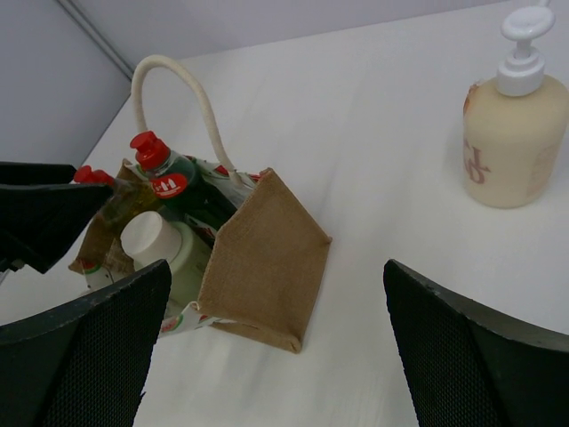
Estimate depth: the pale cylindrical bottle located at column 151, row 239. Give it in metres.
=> 0.315 m.
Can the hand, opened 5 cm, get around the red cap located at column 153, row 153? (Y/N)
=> Y.
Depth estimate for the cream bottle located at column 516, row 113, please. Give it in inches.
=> 10.5 in.
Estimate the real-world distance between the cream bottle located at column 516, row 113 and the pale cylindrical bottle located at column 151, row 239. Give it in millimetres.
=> 321 mm.
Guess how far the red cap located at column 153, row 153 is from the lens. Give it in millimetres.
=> 316 mm.
